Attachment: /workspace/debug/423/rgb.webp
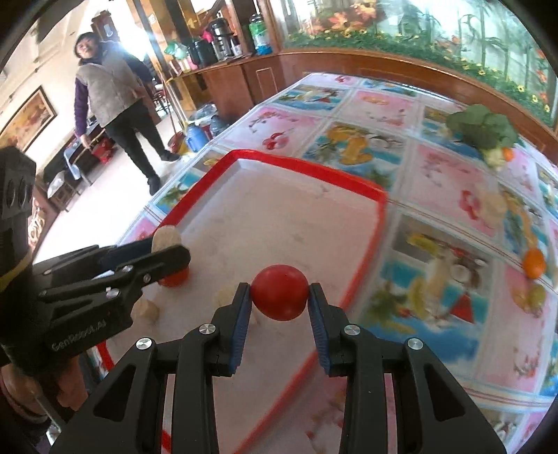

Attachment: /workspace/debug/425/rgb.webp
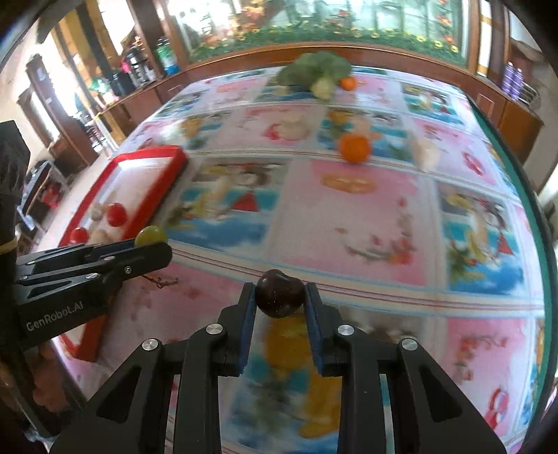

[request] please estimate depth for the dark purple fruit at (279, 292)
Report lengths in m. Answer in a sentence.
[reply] The camera is separated from the dark purple fruit at (279, 292) by 0.109 meters.
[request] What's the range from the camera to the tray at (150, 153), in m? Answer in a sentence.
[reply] Along the camera's viewing axis, the tray at (150, 153) is 0.279 meters out.
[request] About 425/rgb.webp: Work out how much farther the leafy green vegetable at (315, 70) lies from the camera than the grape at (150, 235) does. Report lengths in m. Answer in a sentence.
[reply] The depth of the leafy green vegetable at (315, 70) exceeds that of the grape at (150, 235) by 0.140 meters.
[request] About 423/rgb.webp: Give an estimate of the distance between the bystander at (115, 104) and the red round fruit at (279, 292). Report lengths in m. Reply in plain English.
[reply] Straight-line distance, the bystander at (115, 104) to the red round fruit at (279, 292): 1.680 meters.
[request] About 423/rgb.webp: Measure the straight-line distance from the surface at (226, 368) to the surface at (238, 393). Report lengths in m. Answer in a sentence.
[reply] The distance from the surface at (226, 368) to the surface at (238, 393) is 0.106 meters.
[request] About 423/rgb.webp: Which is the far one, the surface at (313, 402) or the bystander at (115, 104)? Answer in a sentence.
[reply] Comparing how far the surface at (313, 402) and the bystander at (115, 104) are from the camera, the farther is the bystander at (115, 104).
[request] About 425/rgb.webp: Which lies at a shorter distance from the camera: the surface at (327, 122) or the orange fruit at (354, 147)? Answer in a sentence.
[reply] Comparing the surface at (327, 122) with the orange fruit at (354, 147), the nearer to the camera is the orange fruit at (354, 147).
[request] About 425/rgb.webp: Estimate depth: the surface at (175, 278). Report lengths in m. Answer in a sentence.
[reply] From where the picture was taken, the surface at (175, 278) is about 0.180 meters away.
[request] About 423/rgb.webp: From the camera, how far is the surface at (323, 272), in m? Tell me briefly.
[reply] The depth of the surface at (323, 272) is 0.177 meters.
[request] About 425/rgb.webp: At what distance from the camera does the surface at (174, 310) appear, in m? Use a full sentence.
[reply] The distance from the camera to the surface at (174, 310) comes out to 0.163 meters.
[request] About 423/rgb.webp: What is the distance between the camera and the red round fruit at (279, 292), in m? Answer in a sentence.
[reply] The camera is separated from the red round fruit at (279, 292) by 0.106 meters.
